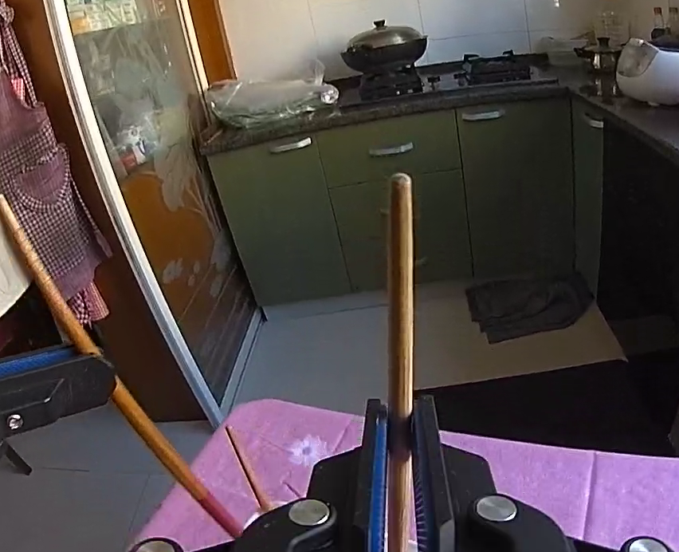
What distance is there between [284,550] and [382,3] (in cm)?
211.8

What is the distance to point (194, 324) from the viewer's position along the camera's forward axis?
151.1 centimetres

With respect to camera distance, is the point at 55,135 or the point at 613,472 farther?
the point at 55,135

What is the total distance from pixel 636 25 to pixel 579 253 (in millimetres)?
986

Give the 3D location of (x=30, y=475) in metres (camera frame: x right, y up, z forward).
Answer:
(-1.235, -0.748, 1.534)

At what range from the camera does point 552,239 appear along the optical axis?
1719 mm

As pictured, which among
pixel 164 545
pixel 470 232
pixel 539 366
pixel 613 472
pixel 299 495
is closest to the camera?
pixel 164 545

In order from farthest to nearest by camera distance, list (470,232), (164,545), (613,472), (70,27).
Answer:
1. (470,232)
2. (70,27)
3. (613,472)
4. (164,545)

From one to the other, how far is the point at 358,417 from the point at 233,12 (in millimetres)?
1944

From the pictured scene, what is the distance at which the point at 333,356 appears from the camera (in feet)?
5.75

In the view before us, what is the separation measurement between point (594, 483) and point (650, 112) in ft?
3.50

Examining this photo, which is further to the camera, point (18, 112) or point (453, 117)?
point (453, 117)

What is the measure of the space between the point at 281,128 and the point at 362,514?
164.0 centimetres

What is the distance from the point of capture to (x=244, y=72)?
6.626ft

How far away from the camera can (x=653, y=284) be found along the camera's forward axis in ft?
3.44

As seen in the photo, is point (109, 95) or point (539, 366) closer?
point (109, 95)

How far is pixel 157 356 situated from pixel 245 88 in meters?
0.97

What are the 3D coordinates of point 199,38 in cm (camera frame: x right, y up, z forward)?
(-56.8, 93.1, 172.6)

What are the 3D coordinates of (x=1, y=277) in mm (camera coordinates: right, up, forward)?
(-906, 8, 1084)

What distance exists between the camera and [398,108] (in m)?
1.52

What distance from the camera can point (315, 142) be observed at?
5.301 ft

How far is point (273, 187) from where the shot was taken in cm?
172.0

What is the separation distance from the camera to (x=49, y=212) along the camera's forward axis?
1129mm
